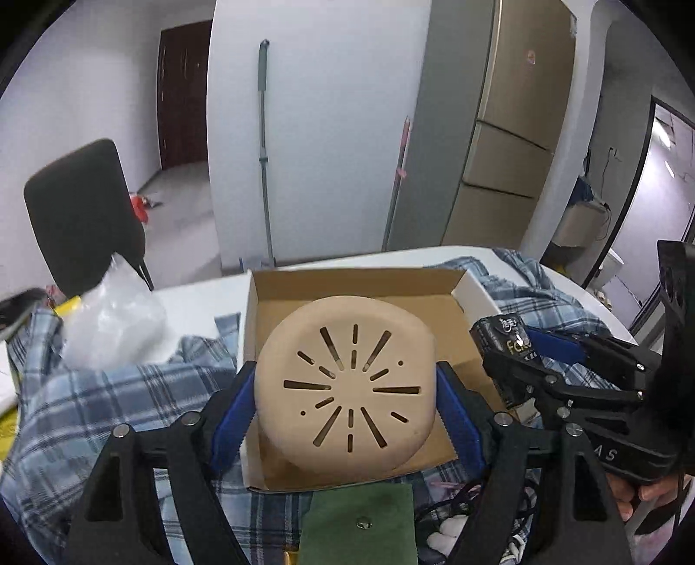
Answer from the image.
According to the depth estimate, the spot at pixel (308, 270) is 24.8 centimetres from the camera.
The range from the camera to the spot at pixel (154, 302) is 23.1 centimetres.
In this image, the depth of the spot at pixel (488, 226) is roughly 101.8 centimetres.
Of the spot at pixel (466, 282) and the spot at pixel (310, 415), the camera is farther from the spot at pixel (466, 282).
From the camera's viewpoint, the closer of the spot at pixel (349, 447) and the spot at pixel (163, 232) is the spot at pixel (349, 447).
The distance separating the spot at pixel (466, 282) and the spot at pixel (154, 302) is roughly 35.0 centimetres.
